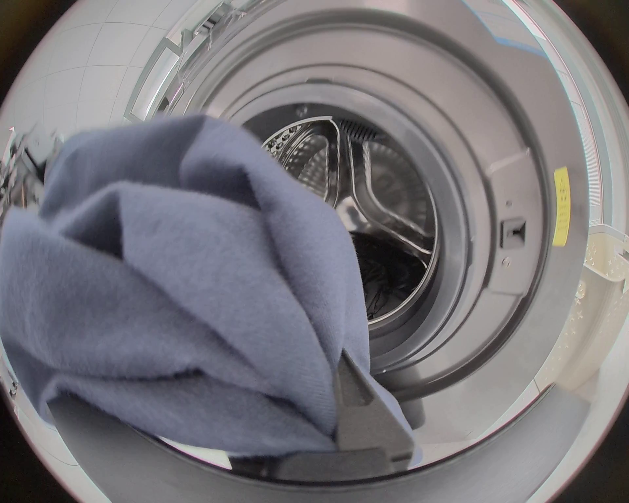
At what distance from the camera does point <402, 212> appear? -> approx. 35.9cm
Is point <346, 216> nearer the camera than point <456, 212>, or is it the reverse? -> point <456, 212>
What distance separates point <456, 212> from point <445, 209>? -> approx. 0.8cm
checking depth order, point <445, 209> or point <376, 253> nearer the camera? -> point <445, 209>
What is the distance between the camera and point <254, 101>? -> approx. 11.5cm
